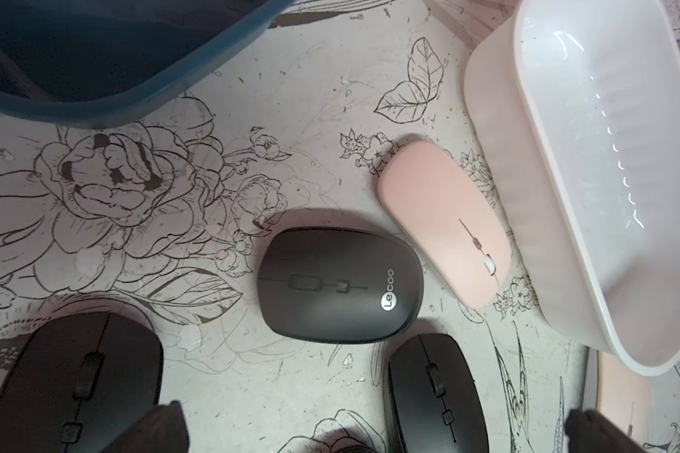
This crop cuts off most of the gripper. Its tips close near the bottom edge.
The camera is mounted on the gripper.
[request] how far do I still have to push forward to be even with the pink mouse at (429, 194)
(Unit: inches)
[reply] That'd be 6.4 inches.
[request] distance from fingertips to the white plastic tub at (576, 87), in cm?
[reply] 32.7 centimetres.
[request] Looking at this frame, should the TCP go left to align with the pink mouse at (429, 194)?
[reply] No
